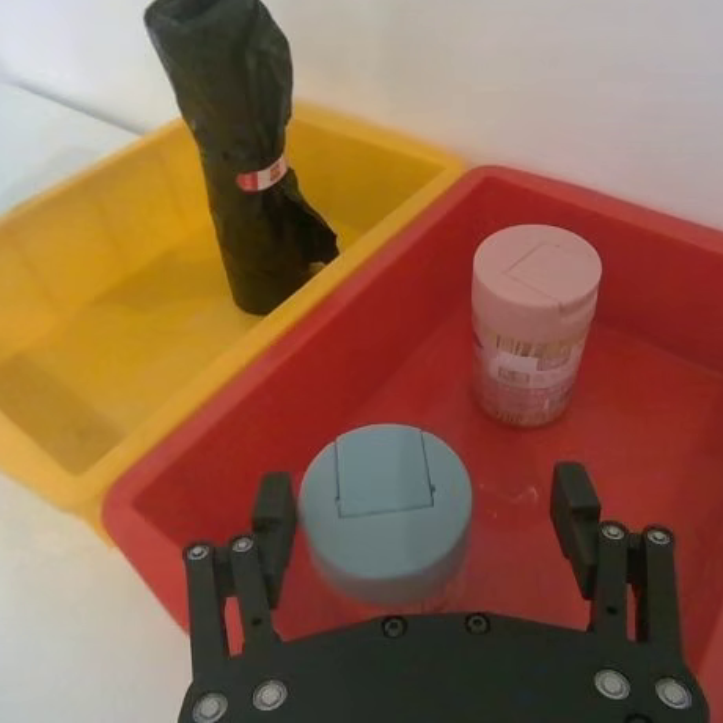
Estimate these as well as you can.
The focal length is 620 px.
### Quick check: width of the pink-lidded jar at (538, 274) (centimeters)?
Somewhere near 4.5 centimeters.

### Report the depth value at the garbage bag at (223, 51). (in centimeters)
Roughly 23.4 centimeters.

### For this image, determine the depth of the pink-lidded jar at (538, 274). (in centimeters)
About 23.7 centimeters from the camera.

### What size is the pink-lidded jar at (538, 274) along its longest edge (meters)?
Probably 0.088 meters.

